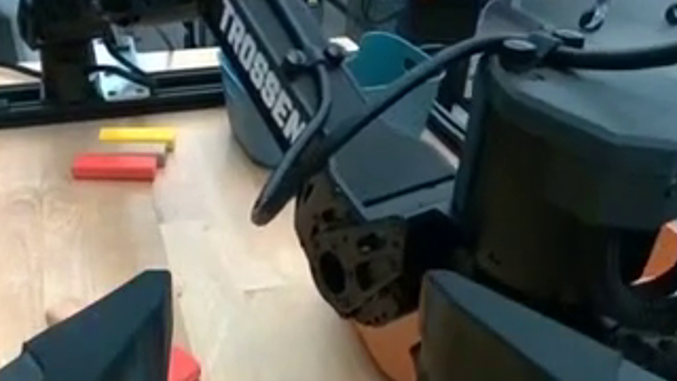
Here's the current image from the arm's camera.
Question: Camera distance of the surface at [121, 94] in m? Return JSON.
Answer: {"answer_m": 0.714}

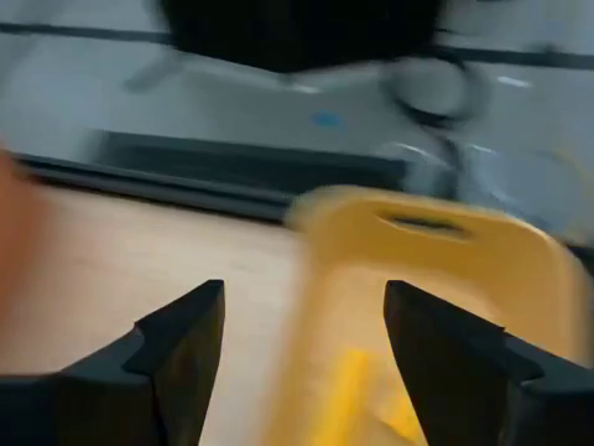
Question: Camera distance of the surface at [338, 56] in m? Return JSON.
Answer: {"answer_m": 1.433}

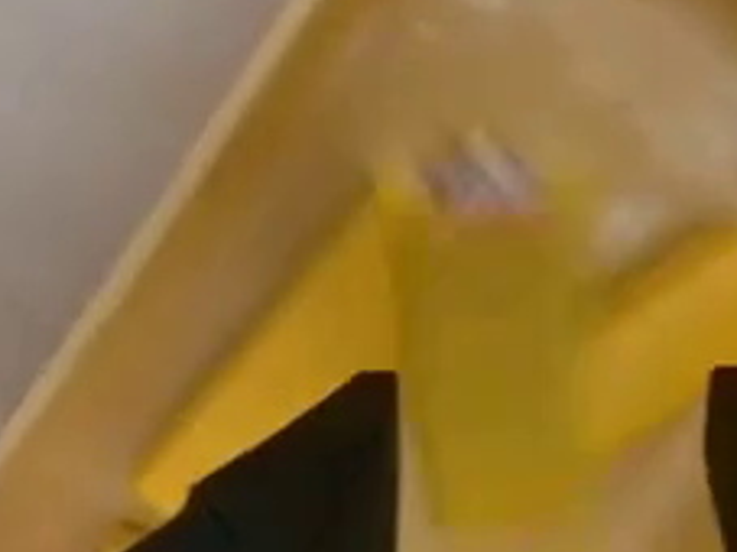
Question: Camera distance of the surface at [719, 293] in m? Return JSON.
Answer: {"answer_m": 0.197}

